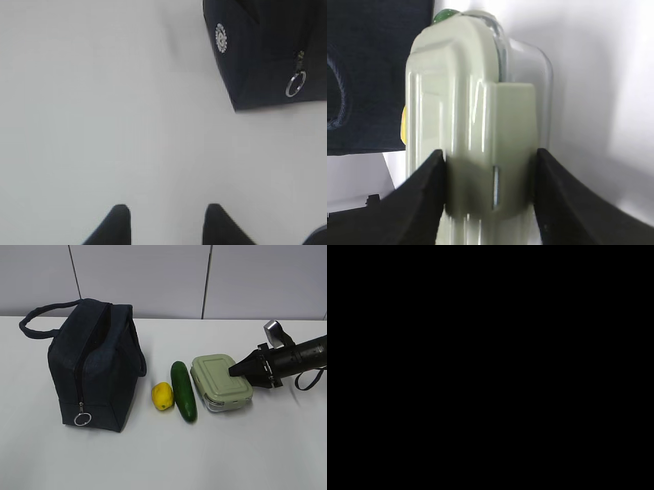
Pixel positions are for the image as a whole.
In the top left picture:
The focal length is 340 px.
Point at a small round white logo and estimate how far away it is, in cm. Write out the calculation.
Pixel: (220, 37)
Edges: (221, 24), (221, 52)
Apparent size = 52 - 24 = 28 px
Actual size ≈ 2.9 cm
Depth = focal length * actual size / apparent size = 340 * 2.9 / 28 = 35.2 cm
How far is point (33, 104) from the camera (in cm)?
41.5
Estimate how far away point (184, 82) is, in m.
0.390
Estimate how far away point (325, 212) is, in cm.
27.6
